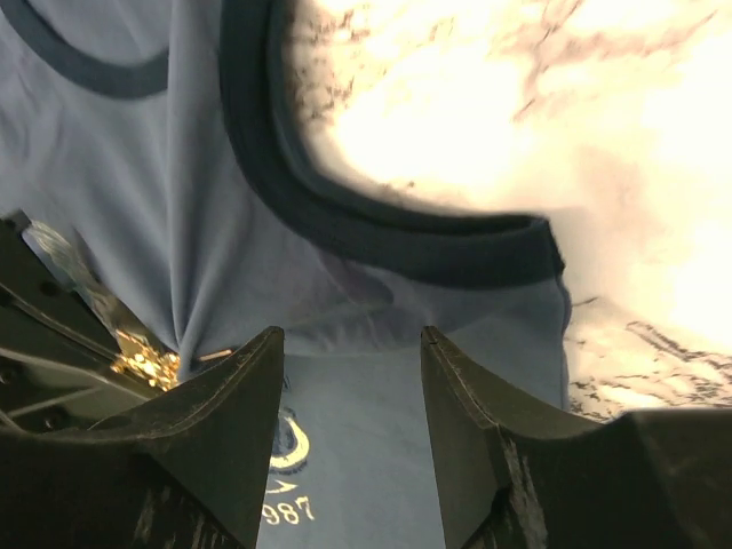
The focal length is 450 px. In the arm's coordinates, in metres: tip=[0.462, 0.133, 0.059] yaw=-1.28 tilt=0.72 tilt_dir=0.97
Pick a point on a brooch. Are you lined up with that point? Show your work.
Brooch: pixel (143, 366)
Going straight down, the gripper lands at: (398, 298)
Offset right in the picture ≈ -0.093 m
Offset up in the picture ≈ -0.028 m
Picture right, in the arm's axes = (cos(yaw), sin(yaw)) = (cos(-1.28), sin(-1.28)) = (0.287, -0.958)
Picture up, in the arm's axes = (-sin(yaw), cos(yaw)) = (0.958, 0.287)
Move = offset right * picture right + offset up * picture up = -0.093 * (0.287, -0.958) + (-0.028) * (0.958, 0.287) = (-0.054, 0.081) m
Target = tip + move = (0.462, 0.133) + (-0.054, 0.081) = (0.408, 0.214) m
Length of the move = sqrt((-0.054)^2 + 0.081^2) = 0.097 m
Lined up (within 0.02 m)? 0.097 >= 0.02, so no
